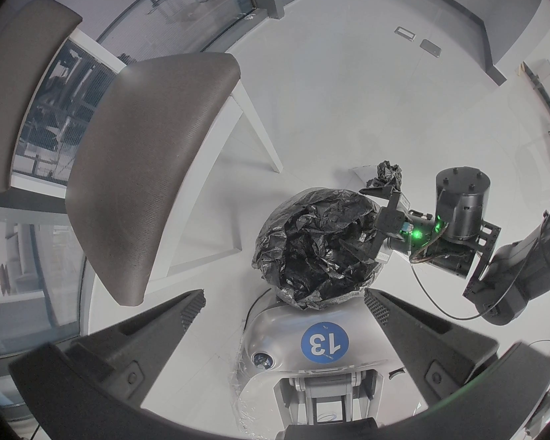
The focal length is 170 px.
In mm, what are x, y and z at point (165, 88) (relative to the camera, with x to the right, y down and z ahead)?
(-149, -174, 168)

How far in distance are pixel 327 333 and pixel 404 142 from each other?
26.28 inches

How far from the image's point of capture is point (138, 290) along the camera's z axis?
0.183 m

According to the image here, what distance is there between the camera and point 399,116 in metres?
0.504

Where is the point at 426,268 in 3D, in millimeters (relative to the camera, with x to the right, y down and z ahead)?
(545, 182, 483)

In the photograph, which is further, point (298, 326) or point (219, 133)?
point (298, 326)

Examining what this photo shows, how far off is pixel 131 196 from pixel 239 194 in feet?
1.492

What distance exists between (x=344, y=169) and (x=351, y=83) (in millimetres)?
395

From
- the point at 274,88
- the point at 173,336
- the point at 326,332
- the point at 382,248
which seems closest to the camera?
the point at 173,336

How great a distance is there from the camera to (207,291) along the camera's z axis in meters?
0.636

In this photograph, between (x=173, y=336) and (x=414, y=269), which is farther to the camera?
(x=414, y=269)

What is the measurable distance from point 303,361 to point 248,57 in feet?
3.814

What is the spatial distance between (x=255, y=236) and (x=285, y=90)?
0.600 m

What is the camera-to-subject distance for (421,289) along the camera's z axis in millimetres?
483

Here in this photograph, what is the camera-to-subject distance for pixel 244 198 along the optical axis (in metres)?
0.612

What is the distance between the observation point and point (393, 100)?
0.508 metres

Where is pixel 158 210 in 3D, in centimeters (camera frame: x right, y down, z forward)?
(-13.2, -0.9, 17.2)

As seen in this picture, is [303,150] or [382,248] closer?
[382,248]

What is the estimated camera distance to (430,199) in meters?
0.483

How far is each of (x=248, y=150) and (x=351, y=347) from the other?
0.671 meters

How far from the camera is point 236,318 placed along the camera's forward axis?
2.005 feet

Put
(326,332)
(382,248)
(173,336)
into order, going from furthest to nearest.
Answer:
(326,332) > (382,248) > (173,336)

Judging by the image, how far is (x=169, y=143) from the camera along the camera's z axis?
162 millimetres
